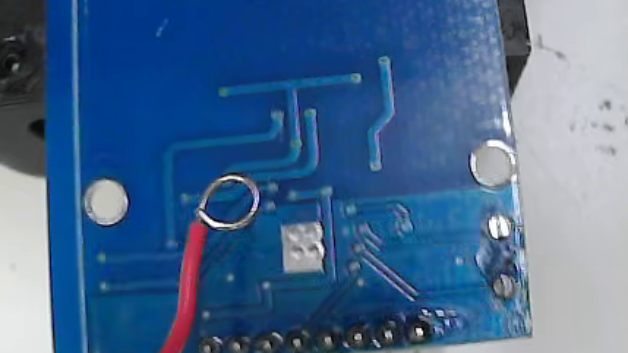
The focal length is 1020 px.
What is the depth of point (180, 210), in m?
0.183
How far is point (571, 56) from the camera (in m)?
0.253
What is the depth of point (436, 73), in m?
0.178
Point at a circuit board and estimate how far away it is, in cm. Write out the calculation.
Location: (273, 13)
Opposite edges: (47, 107), (506, 85)
Size in the image = √((506 - 47)² + (107 - 85)²) = 460 px
Physical size ≈ 8.6 cm
Distance = focal length × physical size / size in the image = 1020 × 8.6 / 460 = 19.1 cm
